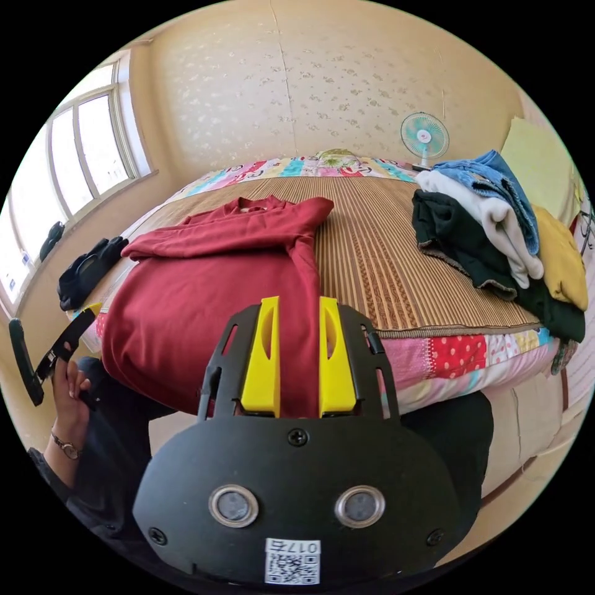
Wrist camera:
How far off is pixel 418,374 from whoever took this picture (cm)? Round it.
17
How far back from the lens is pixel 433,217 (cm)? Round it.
33
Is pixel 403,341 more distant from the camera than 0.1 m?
yes
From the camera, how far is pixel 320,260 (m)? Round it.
0.30
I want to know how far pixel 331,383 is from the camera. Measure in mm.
67
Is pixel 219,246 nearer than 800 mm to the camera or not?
yes
